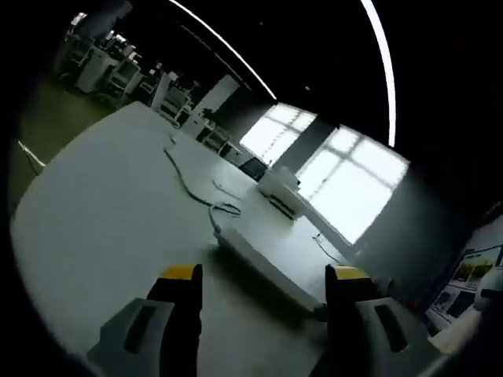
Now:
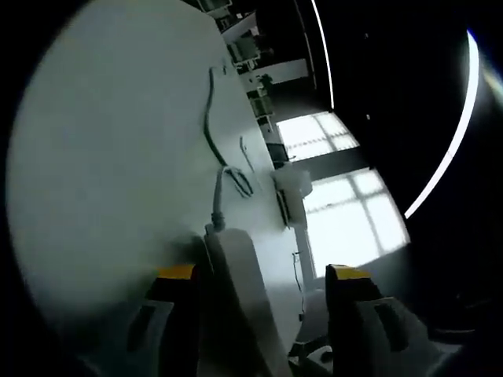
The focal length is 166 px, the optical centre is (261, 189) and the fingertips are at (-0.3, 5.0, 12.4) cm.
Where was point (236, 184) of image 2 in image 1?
[226, 212]
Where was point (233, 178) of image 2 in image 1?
[222, 209]
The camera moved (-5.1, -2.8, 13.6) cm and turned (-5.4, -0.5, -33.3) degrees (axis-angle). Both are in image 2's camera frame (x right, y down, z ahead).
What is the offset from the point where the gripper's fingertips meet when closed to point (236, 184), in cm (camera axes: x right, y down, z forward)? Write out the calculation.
In image 1: (226, 212)
Lens distortion: too large to triangulate
Depth by eye ≈ 33.2 cm
Right of the camera = (x - centre x) * depth / focal length = (236 - 261) * 33.2 / 166 = -5.0 cm
Down from the camera = (y - centre y) * depth / focal length = (184 - 189) * 33.2 / 166 = -1.0 cm
From the fingertips = (right, down, depth) - fingertips = (-5.0, -1.0, 33.2) - (-0.3, 5.0, 12.4) = (-4.7, -6.0, 20.8) cm
Would closing now pinch that exact spot? no
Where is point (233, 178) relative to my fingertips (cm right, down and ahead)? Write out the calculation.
In image 1: (222, 209)
Lens distortion: small
Without the rotation = (222, 209) rotated by (5.4, 0.5, 33.3) degrees = (223, 170)
Parallax in x = 223 - 233 = -10 px
Pixels from centre = 223 - 261 = -38 px
Depth = (focal length * move right - pixels from centre * move ahead) / parallax = (166 * (-5.1) - (-38) * 13.6) / (-10) = (-846.6 - (-516.8)) / (-10) = -329.8 / (-10) = 33.0 cm
Right of the camera = (x - centre x) * depth / focal length = (233 - 261) * 33.0 / 166 = -5.6 cm
Down from the camera = (y - centre y) * depth / focal length = (178 - 189) * 33.0 / 166 = -2.2 cm
From the fingertips = (right, down, depth) - fingertips = (-5.6, -2.2, 33.0) - (-0.3, 5.0, 12.4) = (-5.3, -7.2, 20.6) cm
Would closing now pinch that exact spot? no
